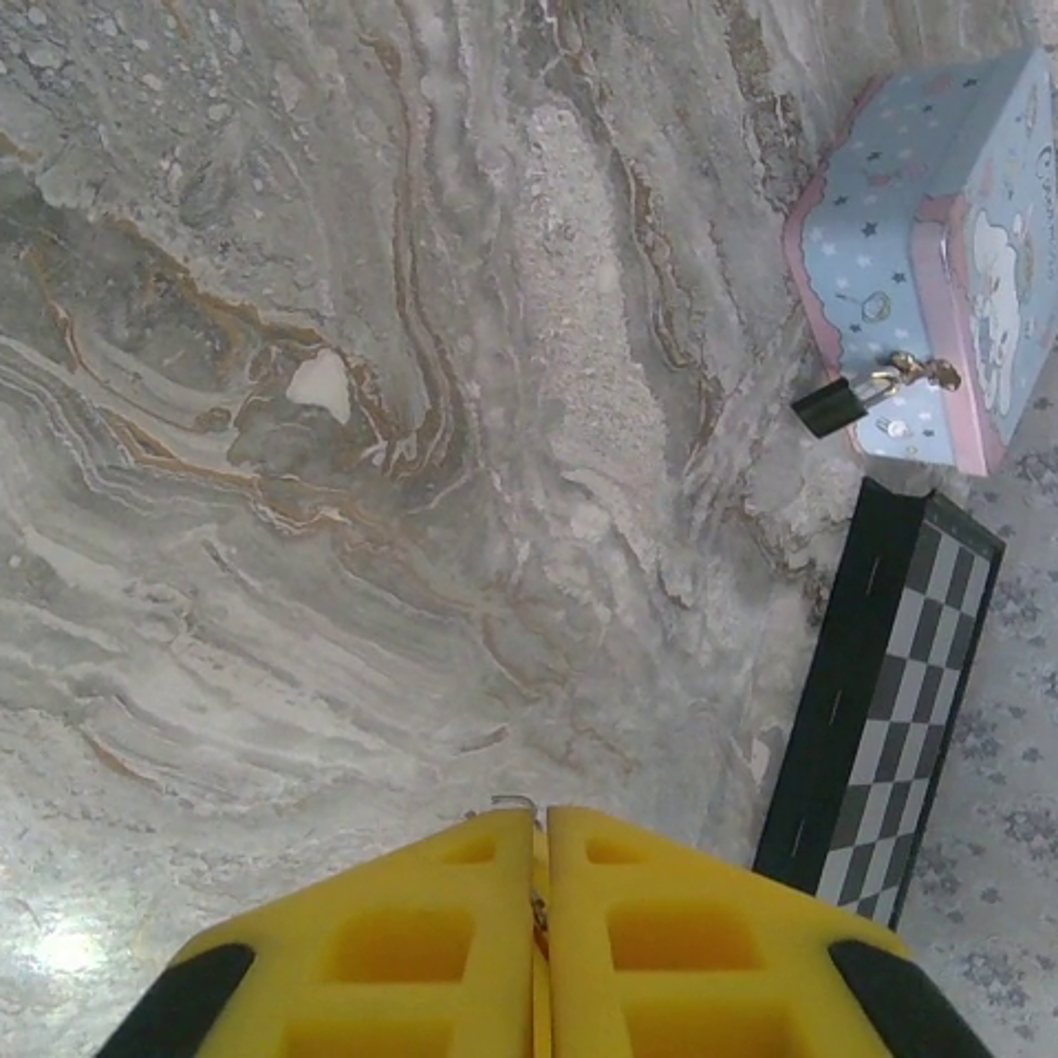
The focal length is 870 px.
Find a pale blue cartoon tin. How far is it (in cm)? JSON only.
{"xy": [922, 236], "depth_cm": 35.5}
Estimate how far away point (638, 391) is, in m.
0.345
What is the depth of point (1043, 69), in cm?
39.0
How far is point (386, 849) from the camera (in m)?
0.296
